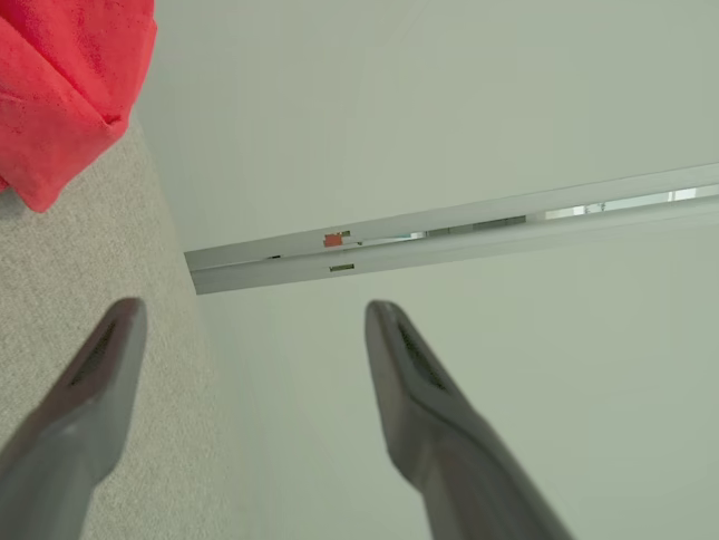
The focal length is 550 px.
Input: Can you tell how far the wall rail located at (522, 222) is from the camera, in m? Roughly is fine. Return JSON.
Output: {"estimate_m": 0.79}
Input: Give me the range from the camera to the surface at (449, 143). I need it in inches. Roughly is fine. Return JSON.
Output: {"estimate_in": 29}
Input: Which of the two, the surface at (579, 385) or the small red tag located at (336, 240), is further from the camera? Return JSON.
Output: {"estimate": "surface at (579, 385)"}
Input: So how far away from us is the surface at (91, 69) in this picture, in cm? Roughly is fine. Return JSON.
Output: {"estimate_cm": 18}
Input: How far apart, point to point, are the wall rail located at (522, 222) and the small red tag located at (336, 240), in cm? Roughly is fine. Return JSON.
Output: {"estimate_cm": 25}
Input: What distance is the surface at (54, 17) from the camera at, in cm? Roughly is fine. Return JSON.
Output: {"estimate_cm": 16}
